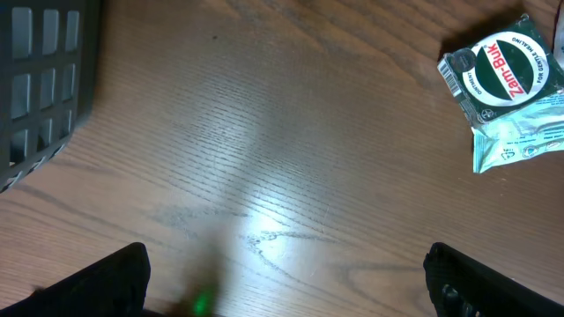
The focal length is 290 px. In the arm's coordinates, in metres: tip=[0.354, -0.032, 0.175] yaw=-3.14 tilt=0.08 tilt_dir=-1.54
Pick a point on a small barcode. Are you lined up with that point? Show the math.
Small barcode: at (443, 67)
Spot straight below the gripper: (284, 122)
Offset right in the picture ≈ 0.130 m
Offset up in the picture ≈ 0.053 m
Picture right, in the arm's axes = (cos(yaw), sin(yaw)) = (cos(-3.14), sin(-3.14)) = (-1.000, -0.002)
Picture up, in the arm's axes = (-sin(yaw), cos(yaw)) = (0.002, -1.000)
Move = offset right * picture right + offset up * picture up = 0.130 * (-1.000, -0.002) + 0.053 * (0.002, -1.000) = (-0.130, -0.053) m
Target = tip + move = (0.354, -0.032) + (-0.130, -0.053) = (0.224, -0.085) m
Distance to move = sqrt((-0.130)^2 + (-0.053)^2) = 0.140 m
Lined up (within 0.02 m)? 0.140 >= 0.02, so no
